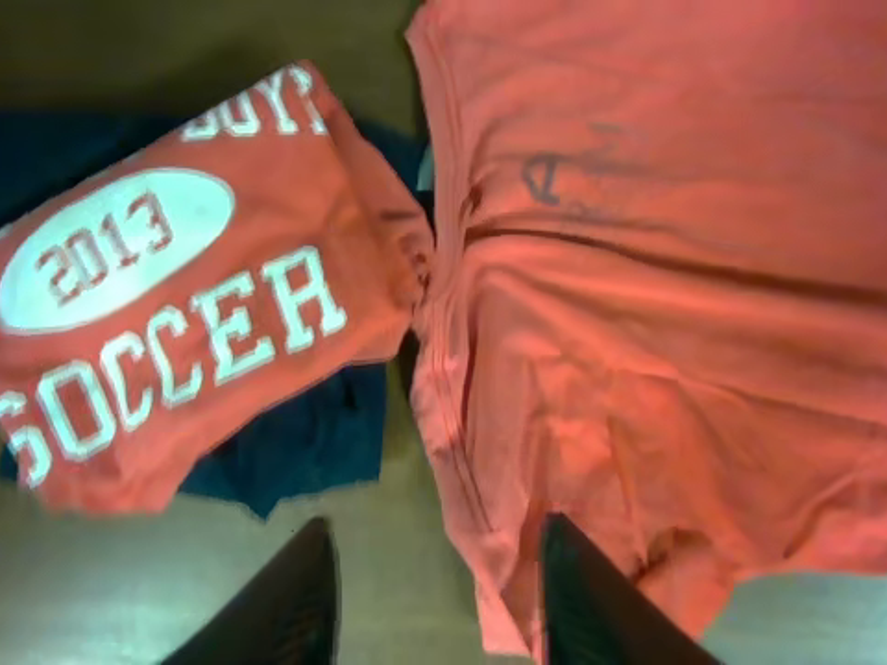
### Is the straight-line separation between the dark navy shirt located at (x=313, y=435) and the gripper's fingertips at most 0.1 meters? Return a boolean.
False

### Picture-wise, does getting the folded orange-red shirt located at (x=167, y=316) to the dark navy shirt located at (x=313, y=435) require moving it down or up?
Down

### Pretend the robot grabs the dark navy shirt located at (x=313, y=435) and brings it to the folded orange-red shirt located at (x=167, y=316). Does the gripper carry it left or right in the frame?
Left

